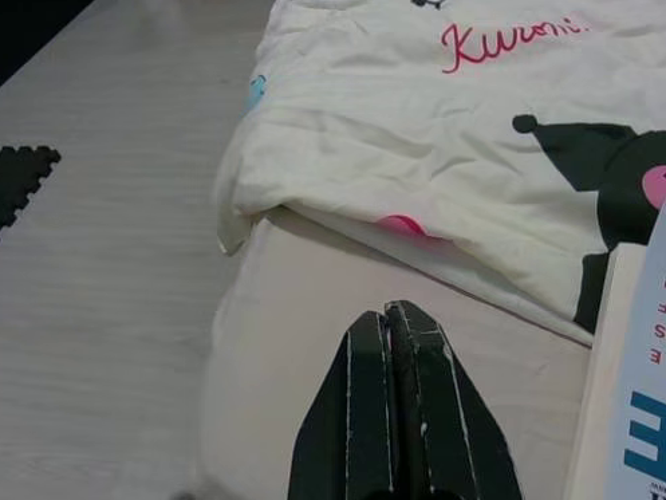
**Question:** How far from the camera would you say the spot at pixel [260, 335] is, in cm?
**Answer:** 39.3 centimeters

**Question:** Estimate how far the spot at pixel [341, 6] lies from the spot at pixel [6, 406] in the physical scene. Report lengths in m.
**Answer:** 0.772 meters

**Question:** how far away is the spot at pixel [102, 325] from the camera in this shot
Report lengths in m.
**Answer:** 0.924 meters

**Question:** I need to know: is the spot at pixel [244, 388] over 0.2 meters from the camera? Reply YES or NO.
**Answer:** YES

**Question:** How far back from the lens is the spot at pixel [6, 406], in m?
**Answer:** 0.864 meters

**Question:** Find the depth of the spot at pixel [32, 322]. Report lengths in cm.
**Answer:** 96.2 centimeters

